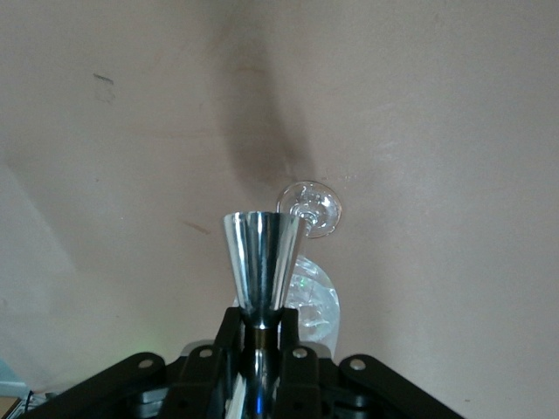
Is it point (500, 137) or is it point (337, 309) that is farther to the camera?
point (500, 137)

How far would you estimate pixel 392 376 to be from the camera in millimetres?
104

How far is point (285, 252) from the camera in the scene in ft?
0.469

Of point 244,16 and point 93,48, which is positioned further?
point 93,48

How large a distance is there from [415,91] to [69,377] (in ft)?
2.565

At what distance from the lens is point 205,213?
15.25 inches

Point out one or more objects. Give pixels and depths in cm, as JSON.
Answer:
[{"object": "metal jigger", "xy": [259, 257], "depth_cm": 14.0}]

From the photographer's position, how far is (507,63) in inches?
10.15

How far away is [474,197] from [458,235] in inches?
1.75

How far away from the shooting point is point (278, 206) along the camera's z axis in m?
0.365

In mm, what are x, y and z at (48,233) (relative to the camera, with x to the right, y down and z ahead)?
(-315, 27, 451)

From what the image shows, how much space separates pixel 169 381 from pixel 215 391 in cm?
2.4

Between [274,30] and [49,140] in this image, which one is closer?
[274,30]

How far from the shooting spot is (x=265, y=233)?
14.0cm

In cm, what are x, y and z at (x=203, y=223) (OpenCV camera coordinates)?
(-9.3, 1.2, 39.6)

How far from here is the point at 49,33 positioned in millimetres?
308

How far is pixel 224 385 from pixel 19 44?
1.232 ft

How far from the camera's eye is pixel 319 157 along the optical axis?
1.073ft
